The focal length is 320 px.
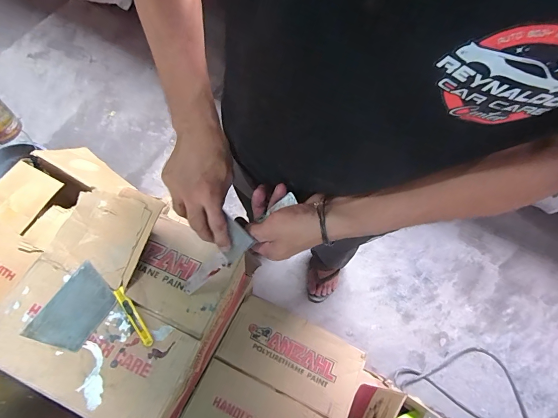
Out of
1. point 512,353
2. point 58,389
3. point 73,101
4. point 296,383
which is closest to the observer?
point 58,389

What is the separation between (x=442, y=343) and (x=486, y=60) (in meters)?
1.272

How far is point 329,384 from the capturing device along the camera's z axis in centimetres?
74.8

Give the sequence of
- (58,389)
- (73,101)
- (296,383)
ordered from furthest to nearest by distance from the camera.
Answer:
1. (73,101)
2. (296,383)
3. (58,389)

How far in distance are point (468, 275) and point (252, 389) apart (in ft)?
3.390

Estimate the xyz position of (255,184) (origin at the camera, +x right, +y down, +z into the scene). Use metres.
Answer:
(-0.036, -0.037, 0.480)

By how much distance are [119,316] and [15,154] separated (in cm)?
104.0

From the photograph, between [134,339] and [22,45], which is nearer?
[134,339]

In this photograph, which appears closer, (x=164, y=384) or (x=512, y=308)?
(x=164, y=384)

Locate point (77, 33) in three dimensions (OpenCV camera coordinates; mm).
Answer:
(-1027, -894, 1640)

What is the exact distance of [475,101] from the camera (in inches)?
7.80

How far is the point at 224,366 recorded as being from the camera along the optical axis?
2.427 ft

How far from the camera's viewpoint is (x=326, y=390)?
2.433 feet

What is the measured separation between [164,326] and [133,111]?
1.289 m

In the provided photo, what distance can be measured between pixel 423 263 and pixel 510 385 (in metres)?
0.488

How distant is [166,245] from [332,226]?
375mm

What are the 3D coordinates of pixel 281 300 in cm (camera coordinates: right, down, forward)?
(0.9, 34.7, 121.7)

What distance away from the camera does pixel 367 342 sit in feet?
3.788

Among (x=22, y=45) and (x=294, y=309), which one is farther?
(x=22, y=45)

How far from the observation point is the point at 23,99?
1513 mm

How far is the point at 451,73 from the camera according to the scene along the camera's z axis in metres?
0.187

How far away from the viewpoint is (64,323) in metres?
0.531

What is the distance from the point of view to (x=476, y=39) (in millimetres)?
167
